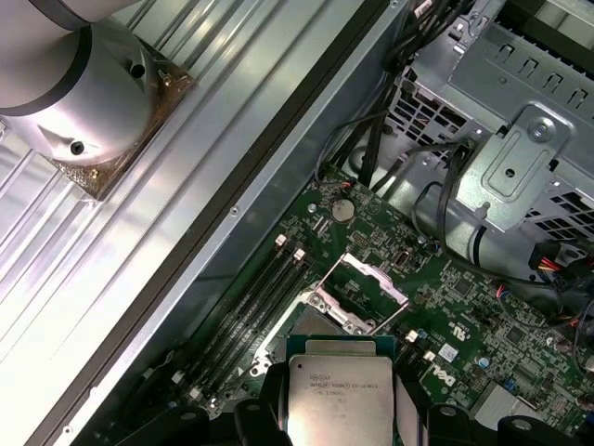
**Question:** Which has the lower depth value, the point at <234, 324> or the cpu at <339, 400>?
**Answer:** the cpu at <339, 400>

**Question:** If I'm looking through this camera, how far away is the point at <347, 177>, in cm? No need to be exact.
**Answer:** about 33 cm

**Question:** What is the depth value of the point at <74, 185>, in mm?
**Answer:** about 378 mm

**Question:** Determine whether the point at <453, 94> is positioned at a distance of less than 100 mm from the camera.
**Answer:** no

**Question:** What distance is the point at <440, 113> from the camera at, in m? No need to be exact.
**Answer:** about 0.27 m

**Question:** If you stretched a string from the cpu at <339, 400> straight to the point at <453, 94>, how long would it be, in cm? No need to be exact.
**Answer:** about 22 cm

